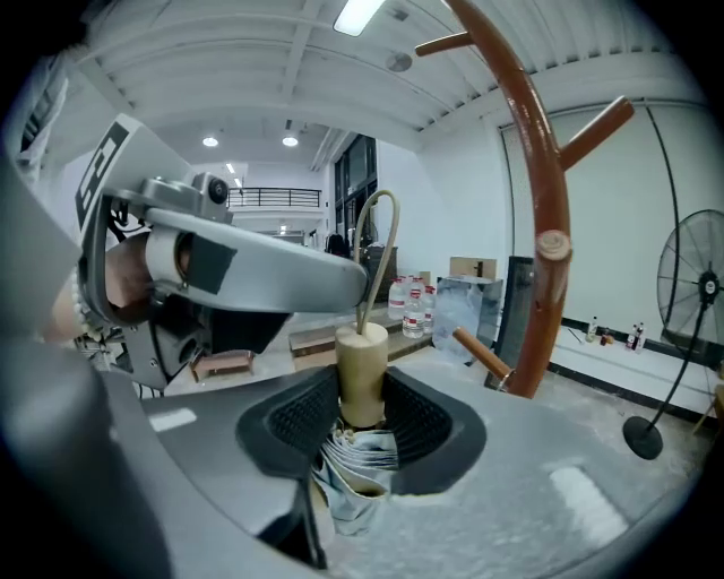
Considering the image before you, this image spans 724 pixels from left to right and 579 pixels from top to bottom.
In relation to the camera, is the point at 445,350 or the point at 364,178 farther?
the point at 364,178

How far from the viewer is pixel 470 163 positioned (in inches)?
60.96

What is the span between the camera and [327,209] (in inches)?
246.44

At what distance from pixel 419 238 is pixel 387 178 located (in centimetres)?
143.0

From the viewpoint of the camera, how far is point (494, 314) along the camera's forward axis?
1457mm

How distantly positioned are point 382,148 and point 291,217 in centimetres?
484.5

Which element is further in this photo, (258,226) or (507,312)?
(258,226)

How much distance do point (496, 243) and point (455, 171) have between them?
3.405ft

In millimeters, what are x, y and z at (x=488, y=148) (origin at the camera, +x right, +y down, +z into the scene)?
(1380, -1488, 1314)

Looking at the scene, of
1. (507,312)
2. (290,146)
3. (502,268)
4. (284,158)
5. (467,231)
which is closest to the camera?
(507,312)

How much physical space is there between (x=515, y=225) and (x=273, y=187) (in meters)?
7.47

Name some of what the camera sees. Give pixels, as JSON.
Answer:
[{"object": "umbrella", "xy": [360, 363]}]

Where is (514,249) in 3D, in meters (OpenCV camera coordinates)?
(1.632, -0.377, 1.457)

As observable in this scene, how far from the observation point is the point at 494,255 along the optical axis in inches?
60.15

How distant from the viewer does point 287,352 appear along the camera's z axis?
66.70 inches

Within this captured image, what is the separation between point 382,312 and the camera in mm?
2274

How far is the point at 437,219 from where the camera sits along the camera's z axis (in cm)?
212.7

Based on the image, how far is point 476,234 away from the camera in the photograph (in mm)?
1679
